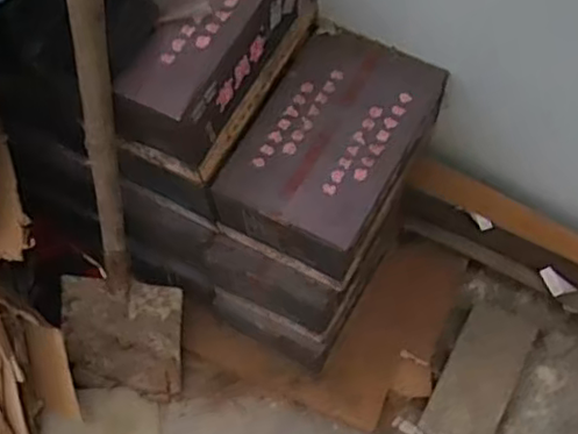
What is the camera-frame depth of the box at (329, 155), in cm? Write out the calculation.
Edge pixels: (388, 47), (270, 247)
Actual size across the view: about 30.6 cm
Size in pixels = sqrt((388 - 270)^2 + (247 - 47)^2) = 232 px
Focal length: about 720 px
Depth = focal length * actual size / size in pixels = 720 * 30.6 / 232 = 95.0 cm
